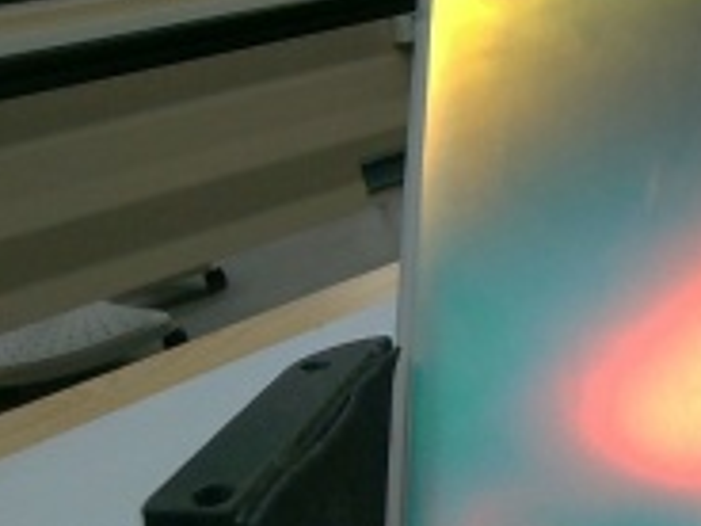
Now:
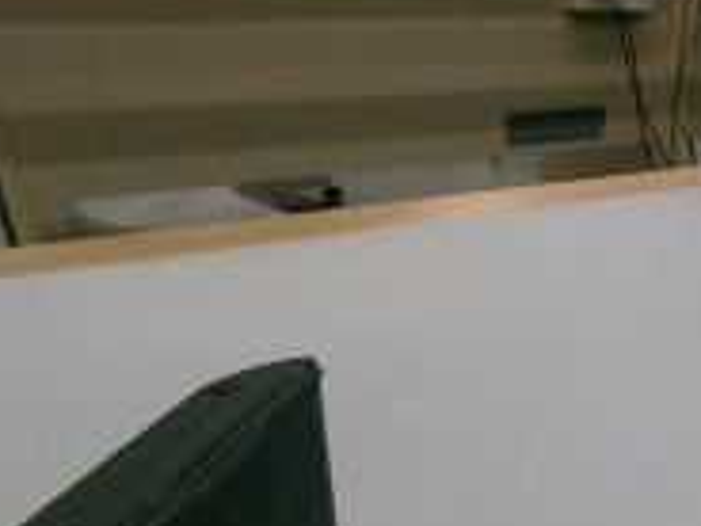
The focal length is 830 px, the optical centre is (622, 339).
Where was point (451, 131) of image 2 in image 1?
[308, 194]
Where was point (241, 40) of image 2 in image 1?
[53, 155]
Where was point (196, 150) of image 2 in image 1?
[36, 280]
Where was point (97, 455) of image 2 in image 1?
out of view
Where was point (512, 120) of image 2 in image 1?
[368, 169]
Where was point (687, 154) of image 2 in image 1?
hidden
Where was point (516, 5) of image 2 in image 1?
[341, 51]
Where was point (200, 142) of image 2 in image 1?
[38, 271]
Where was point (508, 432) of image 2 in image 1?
out of view
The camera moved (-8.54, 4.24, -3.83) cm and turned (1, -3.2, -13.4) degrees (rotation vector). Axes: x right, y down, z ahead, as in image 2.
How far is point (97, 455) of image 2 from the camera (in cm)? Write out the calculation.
In image 1: out of view, so can't triangulate
Depth ~ 25.3 cm
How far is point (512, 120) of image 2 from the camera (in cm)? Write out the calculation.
In image 1: (368, 169)
Lens distortion: small
Corrected for the turn = (368, 169) rotated by (-1, 3.2, 13.4) degrees = (462, 138)
Shift in x = 462 - 512 = -50 px
Pixels from centre = 462 - 622 = -160 px
Depth = (focal length * move right - pixels from centre * move ahead) / shift = (830 * (-8.54) - (-160) * (-3.83)) / (-50) = (-7088.2 - 612.8) / (-50) = -7701 / (-50) = 154.0 cm
